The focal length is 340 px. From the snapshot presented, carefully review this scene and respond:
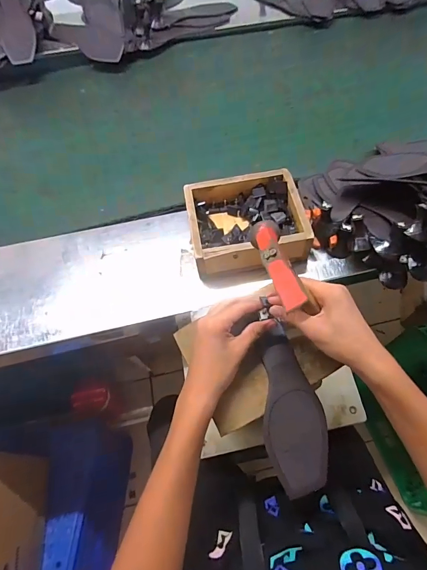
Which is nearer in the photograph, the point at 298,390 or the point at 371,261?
the point at 298,390

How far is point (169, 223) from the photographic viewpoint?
0.602 meters

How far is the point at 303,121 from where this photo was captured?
29.19 inches

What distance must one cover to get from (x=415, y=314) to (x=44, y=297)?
115.9cm

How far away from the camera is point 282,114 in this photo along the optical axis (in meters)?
0.751

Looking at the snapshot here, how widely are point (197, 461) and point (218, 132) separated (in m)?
0.674

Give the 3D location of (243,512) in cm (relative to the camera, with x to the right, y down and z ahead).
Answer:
(3.9, 28.6, 43.5)

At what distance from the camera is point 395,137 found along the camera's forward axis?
0.941m

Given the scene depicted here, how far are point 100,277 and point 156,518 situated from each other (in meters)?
0.348

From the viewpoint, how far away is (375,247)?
19.21 inches

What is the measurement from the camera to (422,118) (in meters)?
0.861

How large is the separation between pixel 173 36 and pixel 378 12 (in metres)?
0.587

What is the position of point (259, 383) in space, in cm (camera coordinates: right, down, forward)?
(6.0, 12.6, 43.8)

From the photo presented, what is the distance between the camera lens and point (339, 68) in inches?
37.79

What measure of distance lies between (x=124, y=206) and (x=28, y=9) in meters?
0.593

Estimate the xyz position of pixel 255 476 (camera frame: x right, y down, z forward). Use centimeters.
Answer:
(6.7, 30.2, 54.4)

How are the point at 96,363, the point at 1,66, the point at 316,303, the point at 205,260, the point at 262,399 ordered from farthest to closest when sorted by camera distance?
1. the point at 96,363
2. the point at 1,66
3. the point at 205,260
4. the point at 262,399
5. the point at 316,303

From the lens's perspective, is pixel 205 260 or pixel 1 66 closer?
pixel 205 260

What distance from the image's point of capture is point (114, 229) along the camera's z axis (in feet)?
1.969

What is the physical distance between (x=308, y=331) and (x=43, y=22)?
1010 millimetres

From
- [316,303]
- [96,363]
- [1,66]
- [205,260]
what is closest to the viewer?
[316,303]

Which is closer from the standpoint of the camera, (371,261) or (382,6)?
(371,261)

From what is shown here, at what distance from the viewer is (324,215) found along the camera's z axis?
524mm
